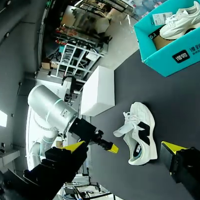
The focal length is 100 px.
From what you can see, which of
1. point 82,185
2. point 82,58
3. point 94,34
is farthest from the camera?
point 82,58

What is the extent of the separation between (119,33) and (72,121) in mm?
3332

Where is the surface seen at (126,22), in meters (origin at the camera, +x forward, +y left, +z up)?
(2.571, -0.669, 2.465)

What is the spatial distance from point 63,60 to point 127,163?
4.10 meters

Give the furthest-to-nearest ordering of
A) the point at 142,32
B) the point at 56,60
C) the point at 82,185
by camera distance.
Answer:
the point at 56,60 > the point at 82,185 > the point at 142,32

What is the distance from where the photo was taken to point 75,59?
4.27 m

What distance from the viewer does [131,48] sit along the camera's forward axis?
2.04 m

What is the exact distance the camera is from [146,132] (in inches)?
14.82

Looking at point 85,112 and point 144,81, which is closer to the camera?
point 144,81

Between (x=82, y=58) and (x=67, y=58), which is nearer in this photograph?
(x=67, y=58)

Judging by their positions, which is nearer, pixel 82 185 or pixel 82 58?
pixel 82 185

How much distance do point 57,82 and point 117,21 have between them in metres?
3.79

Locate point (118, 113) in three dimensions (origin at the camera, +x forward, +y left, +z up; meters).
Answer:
(0.662, -0.119, -0.088)

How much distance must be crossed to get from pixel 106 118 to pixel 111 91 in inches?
8.42

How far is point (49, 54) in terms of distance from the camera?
3.10 m

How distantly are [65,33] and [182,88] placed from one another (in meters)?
3.48

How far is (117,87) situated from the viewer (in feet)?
2.41

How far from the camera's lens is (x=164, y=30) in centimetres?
34.3

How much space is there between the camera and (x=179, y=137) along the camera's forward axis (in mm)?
279

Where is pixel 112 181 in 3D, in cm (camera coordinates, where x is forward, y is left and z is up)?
(58.2, -5.5, -58.0)

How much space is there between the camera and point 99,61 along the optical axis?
3.77 m

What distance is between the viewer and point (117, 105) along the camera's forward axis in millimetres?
684

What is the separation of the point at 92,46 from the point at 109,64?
98.1cm
